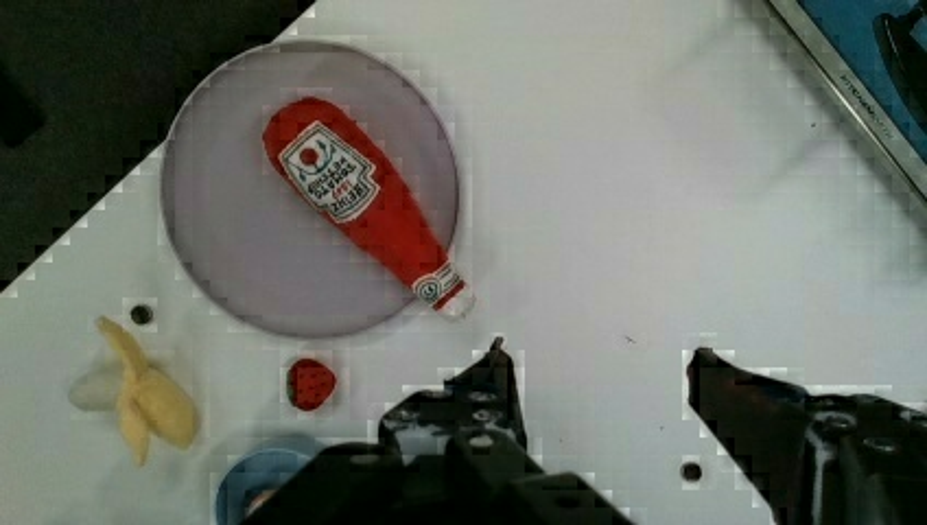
[INFO] the ketchup measured length: 9 in
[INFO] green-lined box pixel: no green-lined box in view
